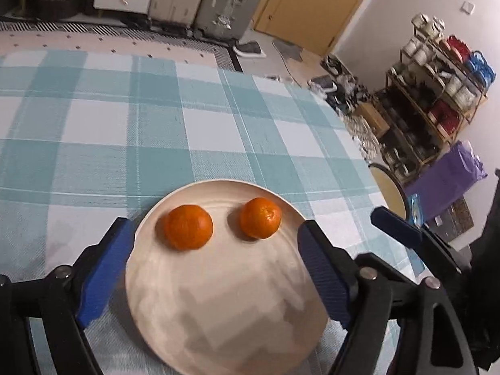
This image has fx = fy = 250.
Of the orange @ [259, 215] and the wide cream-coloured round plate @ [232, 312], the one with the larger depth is the orange.
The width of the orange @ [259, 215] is 1.7 inches.
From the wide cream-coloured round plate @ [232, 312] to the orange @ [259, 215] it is 3.9 inches.
